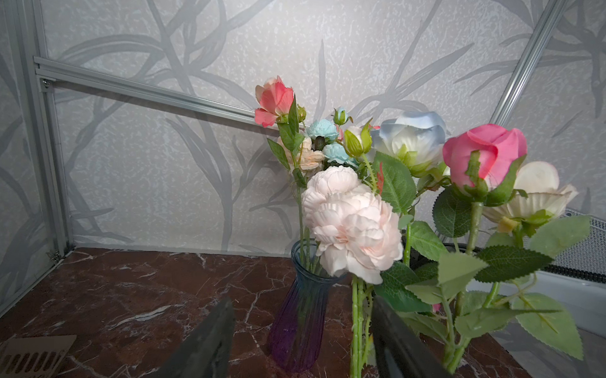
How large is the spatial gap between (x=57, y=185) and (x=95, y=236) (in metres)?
0.15

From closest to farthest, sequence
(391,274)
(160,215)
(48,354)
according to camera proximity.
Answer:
(391,274), (48,354), (160,215)

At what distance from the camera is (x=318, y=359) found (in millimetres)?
439

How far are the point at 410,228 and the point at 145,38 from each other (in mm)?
606

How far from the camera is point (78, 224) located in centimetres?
54.9

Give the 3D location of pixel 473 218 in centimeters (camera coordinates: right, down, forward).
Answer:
(13.7, 2.2, 17.2)

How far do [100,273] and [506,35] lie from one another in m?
1.24

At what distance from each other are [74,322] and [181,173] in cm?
33.8

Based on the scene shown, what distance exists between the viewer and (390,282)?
0.534 ft

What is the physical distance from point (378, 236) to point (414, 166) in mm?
107

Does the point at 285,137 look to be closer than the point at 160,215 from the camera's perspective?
Yes

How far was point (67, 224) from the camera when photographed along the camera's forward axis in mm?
530

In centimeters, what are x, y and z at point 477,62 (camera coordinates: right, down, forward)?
(53.0, -36.0, 64.7)

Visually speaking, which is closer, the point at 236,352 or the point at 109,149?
the point at 236,352

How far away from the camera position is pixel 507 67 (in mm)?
674

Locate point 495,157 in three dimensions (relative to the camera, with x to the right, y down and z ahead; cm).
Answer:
(14.7, -2.3, 16.4)

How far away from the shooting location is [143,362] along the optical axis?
1.187ft

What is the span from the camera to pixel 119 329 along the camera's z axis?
0.40 metres

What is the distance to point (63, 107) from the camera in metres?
0.46

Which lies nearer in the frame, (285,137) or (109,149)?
(285,137)

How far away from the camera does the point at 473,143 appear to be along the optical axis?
17.5 centimetres

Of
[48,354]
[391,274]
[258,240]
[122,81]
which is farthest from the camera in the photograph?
[258,240]

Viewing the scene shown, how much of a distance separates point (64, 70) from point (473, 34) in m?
1.00
